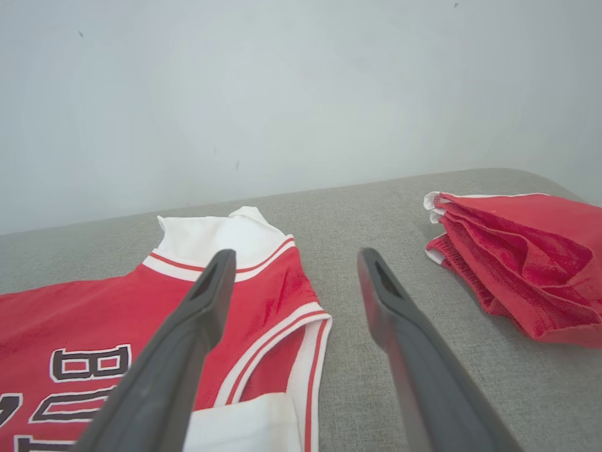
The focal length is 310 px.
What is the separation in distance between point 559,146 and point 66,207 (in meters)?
0.875

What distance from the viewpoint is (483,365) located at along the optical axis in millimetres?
182

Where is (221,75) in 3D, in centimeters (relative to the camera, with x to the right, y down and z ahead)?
(-11.9, -22.4, 45.9)

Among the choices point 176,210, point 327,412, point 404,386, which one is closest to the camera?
point 404,386

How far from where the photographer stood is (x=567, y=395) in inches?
6.31

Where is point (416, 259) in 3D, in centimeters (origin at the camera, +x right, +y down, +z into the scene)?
(9.8, 2.9, 26.1)

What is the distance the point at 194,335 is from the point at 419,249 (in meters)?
0.235

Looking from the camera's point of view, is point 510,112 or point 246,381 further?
point 510,112

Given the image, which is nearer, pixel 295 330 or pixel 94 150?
pixel 295 330

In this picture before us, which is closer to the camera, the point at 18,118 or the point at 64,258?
the point at 64,258

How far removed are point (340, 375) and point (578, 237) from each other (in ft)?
0.549

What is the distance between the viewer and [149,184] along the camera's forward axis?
555mm

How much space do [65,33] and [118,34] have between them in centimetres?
7.7

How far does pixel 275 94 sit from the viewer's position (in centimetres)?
47.1

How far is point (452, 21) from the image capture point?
0.409 meters

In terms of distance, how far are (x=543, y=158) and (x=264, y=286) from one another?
0.529m

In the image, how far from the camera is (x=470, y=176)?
392mm

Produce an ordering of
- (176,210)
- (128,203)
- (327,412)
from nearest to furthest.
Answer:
1. (327,412)
2. (176,210)
3. (128,203)

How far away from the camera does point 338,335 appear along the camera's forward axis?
21.2 centimetres

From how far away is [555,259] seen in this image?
0.173 m

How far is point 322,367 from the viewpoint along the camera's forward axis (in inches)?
7.55

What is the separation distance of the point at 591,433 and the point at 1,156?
0.810 meters

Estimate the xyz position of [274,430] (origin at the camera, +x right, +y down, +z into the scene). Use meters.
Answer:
(-0.013, 0.105, 0.158)
